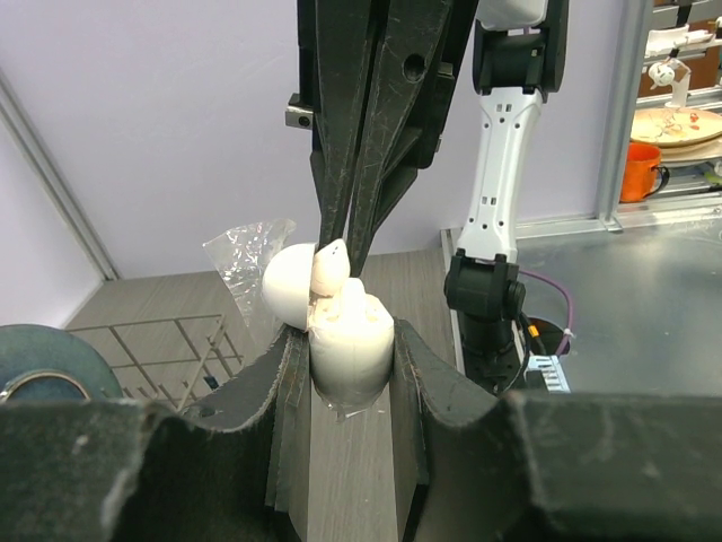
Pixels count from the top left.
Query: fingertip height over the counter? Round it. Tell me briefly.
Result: I'd estimate 35 cm.
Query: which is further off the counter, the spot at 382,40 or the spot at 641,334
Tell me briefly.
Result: It's the spot at 382,40.
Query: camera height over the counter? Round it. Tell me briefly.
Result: It's 45 cm up.
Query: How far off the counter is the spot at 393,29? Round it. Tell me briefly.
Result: It's 43 cm up.
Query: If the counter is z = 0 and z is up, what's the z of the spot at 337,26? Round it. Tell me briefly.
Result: It's 43 cm up.
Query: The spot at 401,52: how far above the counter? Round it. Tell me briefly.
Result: Its height is 42 cm.
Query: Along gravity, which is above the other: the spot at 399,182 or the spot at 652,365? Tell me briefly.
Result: The spot at 399,182 is higher.
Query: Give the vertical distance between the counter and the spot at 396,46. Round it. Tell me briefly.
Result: It's 42 cm up.
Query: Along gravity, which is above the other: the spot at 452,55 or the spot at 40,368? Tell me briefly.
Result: The spot at 452,55 is higher.
